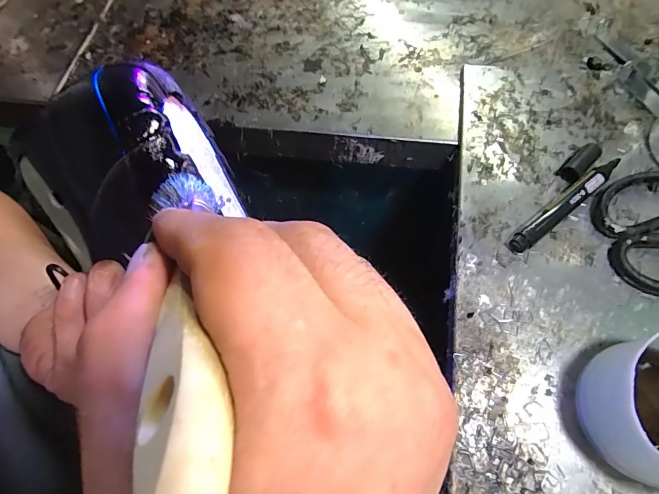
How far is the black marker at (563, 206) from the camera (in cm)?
31.2
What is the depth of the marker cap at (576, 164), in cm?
32.5
